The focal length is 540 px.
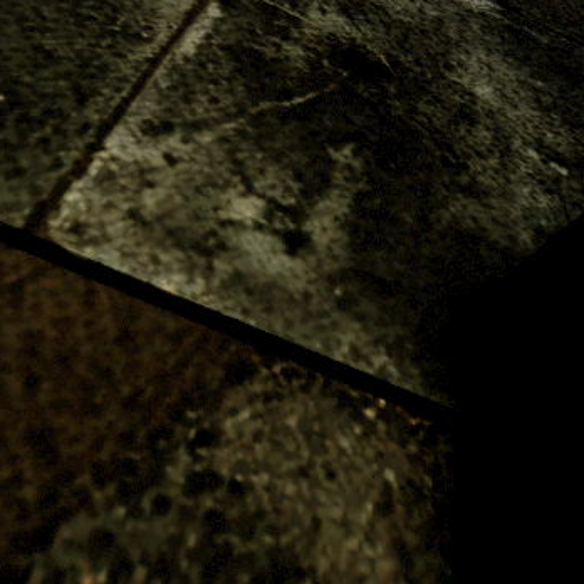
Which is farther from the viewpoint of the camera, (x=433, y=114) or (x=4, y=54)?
(x=433, y=114)

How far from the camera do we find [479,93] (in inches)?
145

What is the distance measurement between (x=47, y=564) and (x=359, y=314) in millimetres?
1404

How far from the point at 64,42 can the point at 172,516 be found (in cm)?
221

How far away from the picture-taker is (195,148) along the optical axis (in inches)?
96.4

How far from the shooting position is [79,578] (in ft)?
4.85

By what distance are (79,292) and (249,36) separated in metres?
2.01

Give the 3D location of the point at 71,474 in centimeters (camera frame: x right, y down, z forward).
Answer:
(-65, 53, 159)

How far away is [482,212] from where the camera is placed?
2.98 meters

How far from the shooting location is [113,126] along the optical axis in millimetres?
2335

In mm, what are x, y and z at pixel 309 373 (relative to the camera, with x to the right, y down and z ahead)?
(63, 300, 2060)

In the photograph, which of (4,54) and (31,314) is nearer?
(31,314)

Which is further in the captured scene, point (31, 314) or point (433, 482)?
point (433, 482)

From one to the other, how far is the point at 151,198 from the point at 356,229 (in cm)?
96

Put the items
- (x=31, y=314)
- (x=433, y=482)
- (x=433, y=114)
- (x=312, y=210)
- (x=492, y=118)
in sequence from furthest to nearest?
(x=492, y=118)
(x=433, y=114)
(x=312, y=210)
(x=433, y=482)
(x=31, y=314)

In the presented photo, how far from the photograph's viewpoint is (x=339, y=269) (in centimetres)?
239

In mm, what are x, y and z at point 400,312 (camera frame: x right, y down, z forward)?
(468, 84, 2381)

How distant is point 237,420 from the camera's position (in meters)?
1.86

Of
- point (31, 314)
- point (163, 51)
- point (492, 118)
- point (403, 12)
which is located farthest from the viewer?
point (403, 12)

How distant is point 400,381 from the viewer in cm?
219

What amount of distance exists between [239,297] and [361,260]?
65 centimetres

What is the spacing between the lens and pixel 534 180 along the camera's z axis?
11.0 feet

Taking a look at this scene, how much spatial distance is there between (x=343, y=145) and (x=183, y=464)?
1.85 metres
